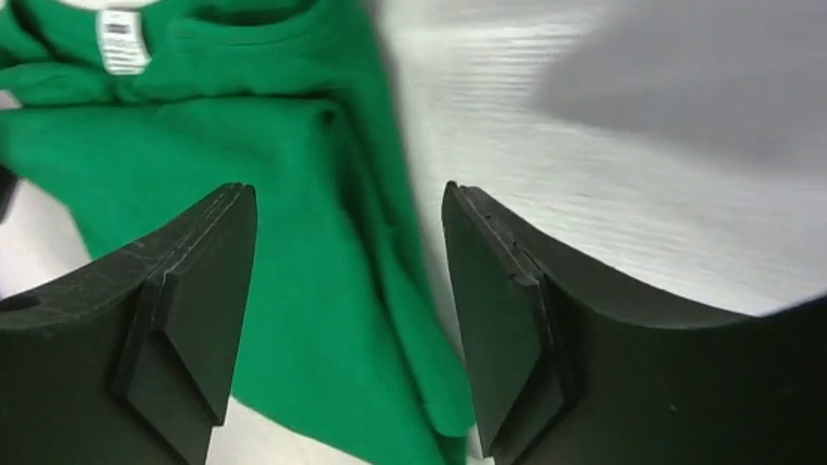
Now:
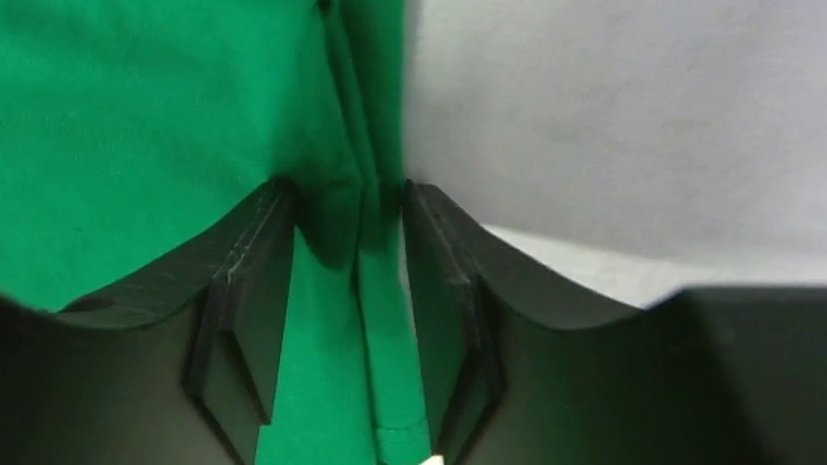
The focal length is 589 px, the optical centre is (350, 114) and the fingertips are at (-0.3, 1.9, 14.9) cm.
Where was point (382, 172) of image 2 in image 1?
[397, 222]
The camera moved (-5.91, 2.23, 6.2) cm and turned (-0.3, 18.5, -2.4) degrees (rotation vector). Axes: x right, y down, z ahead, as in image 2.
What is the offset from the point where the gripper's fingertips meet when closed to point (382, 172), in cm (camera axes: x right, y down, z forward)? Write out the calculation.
Match in image 1: (397, 222)
Lens distortion: small
Corrected for the turn = (397, 222) rotated by (0.3, -18.5, 2.4) degrees = (199, 220)
Parallax in x = 199 - 382 = -183 px
Pixels from centre = 199 - 350 = -151 px
Depth = (focal length × move right - pixels from centre × move ahead) / parallax = (589 × (-5.91) - (-151) × 6.2) / (-183) = (-3480.99 - (-936.2)) / (-183) = -2544.79 / (-183) = 13.9 cm
Right of the camera = (x - centre x) × depth / focal length = (382 - 350) × 13.9 / 589 = 0.8 cm
Down from the camera = (y - centre y) × depth / focal length = (172 - 114) × 13.9 / 589 = 1.4 cm
From the fingertips = (right, down, depth) - fingertips = (0.8, 1.4, 13.9) - (-0.3, 1.9, 14.9) = (1.1, -0.5, -1.0) cm
Would closing now pinch that exact spot? maybe
